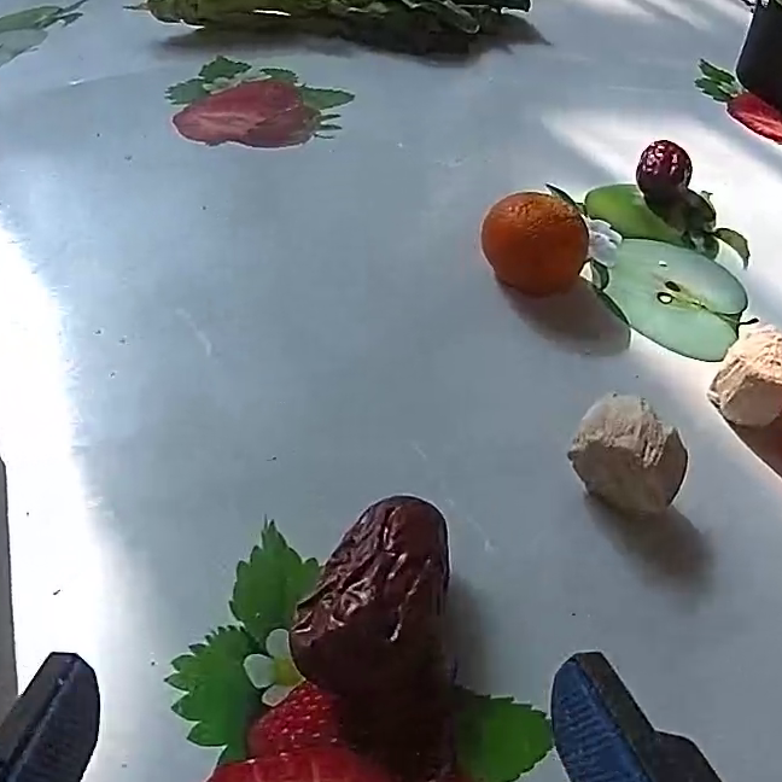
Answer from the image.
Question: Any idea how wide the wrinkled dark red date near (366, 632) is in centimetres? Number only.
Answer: 2.7

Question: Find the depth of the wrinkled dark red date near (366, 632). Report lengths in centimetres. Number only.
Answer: 13.4

